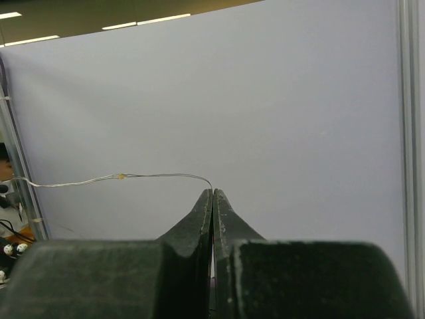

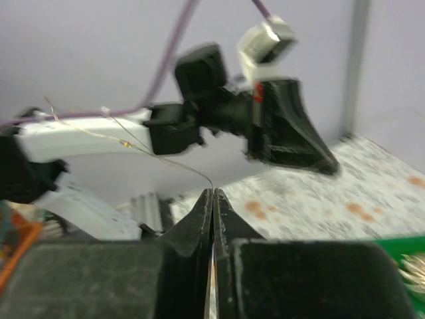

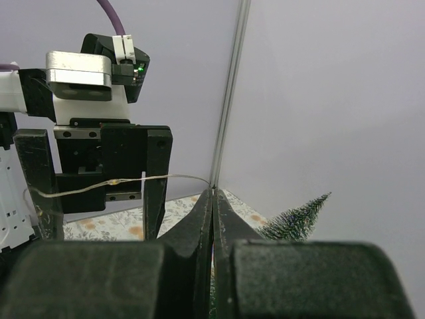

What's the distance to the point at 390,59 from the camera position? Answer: About 640 mm.
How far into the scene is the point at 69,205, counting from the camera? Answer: About 255 mm.
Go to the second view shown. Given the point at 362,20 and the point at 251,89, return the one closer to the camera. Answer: The point at 251,89.
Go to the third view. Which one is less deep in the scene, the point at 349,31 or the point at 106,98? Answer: The point at 106,98.
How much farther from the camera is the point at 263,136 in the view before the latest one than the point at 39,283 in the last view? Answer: 279 mm.
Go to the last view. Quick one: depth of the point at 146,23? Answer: About 807 mm.
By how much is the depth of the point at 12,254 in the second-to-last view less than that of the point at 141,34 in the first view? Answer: 92 mm.
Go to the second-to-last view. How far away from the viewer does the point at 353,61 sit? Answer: About 799 mm.
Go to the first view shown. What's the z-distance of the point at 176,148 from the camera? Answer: About 700 mm.
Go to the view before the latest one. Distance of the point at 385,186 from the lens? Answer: About 713 mm.
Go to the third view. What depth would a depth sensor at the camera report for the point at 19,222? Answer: About 500 mm.
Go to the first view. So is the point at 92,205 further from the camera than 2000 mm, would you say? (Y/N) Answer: N.
